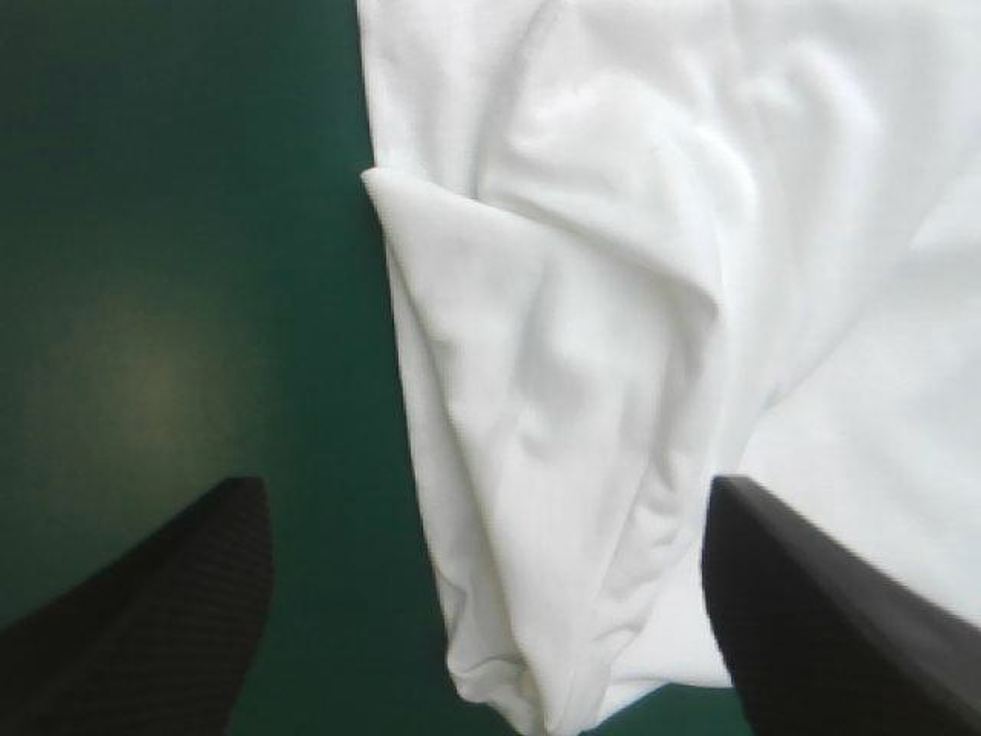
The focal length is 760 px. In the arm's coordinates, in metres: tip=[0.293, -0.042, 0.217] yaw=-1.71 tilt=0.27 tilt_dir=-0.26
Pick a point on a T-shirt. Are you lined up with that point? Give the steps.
T-shirt: pixel (613, 351)
Going straight down, the gripper lands at: (476, 392)
Gap right in the image ≈ 0.046 m
Gap up in the image ≈ 0.010 m
Image right, in the arm's axes = (cos(yaw), sin(yaw)) = (cos(-1.71), sin(-1.71)) = (-0.139, -0.990)
Image up, in the arm's axes = (-sin(yaw), cos(yaw)) = (0.990, -0.139)
Move = gap right × image right + gap up × image up = 0.046 × (-0.139, -0.990) + 0.010 × (0.990, -0.139) = (0.004, -0.047) m
New position = tip + move = (0.293, -0.042) + (0.004, -0.047) = (0.297, -0.089) m
Distance to move = √(0.004² + (-0.047)²) = 0.047 m
Lined up (within 0.02 m)? 0.047 ≥ 0.02, so no
